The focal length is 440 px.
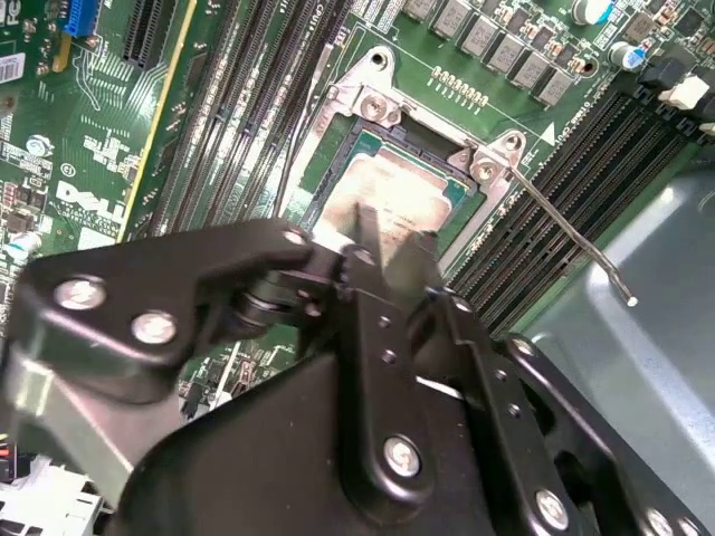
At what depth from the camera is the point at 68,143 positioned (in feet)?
0.516

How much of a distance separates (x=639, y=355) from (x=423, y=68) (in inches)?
4.88

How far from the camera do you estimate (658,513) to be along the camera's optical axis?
0.081m

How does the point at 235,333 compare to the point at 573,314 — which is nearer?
the point at 235,333

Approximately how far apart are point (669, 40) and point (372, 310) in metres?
0.135

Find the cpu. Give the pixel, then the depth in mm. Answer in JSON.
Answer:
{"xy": [407, 184], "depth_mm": 159}

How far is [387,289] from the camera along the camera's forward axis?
11.0 centimetres

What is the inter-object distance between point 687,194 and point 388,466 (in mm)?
168

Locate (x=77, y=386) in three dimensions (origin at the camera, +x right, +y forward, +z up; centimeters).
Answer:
(-3.9, 6.2, -1.7)

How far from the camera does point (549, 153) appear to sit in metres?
0.161

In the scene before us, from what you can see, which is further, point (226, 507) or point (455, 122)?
point (455, 122)

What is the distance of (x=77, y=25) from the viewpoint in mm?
128

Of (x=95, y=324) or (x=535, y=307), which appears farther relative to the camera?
(x=535, y=307)

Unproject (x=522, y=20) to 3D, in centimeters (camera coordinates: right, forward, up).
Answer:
(5.2, 13.6, 7.6)

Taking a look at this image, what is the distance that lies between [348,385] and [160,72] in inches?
4.97

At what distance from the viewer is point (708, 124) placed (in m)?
0.142

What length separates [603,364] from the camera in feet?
0.536

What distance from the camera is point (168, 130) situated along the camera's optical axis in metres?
0.134
